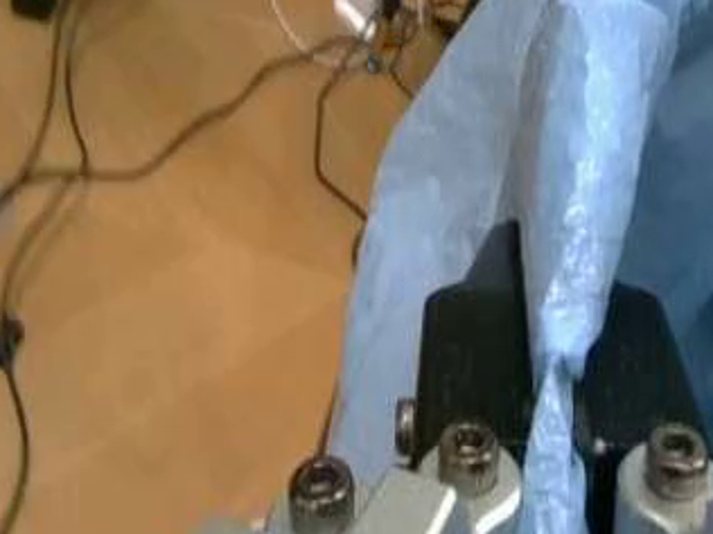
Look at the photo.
Operator: depth of point (177, 208)
Robot: approx. 1.085 meters
Operator: For point (154, 483) and point (296, 61), which is farther from the camera?
Robot: point (296, 61)
Operator: Not the pixel distance, the real one: how far is point (57, 458) from point (43, 48)?
Robot: approx. 0.529 meters
Operator: how far away is point (57, 458) from the camera in this shot
Robot: approx. 0.880 meters
Operator: Distance of point (43, 48) from camera < 2 meters?
Robot: yes
Operator: closer to camera: point (19, 505) or point (307, 336)?
Robot: point (19, 505)
Operator: Determine the distance from point (307, 336) to point (177, 208).
Robot: approx. 0.238 meters
